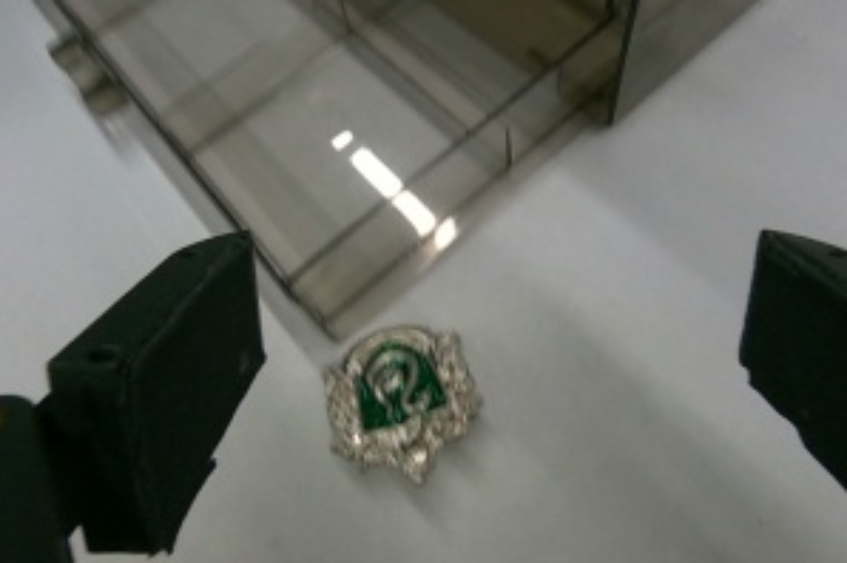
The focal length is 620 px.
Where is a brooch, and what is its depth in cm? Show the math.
Position in the image: (402, 402)
Opposite edges: (327, 412), (479, 397)
Span in the image = √((479 - 327)² + (412 - 397)²) = 153 px
Real span ≈ 3.4 cm
Depth = focal length · real span / span in the image = 620 · 3.4 / 153 = 13.8 cm
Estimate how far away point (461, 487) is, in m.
0.134
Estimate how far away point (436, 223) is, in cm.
16.6
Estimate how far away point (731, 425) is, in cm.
13.4
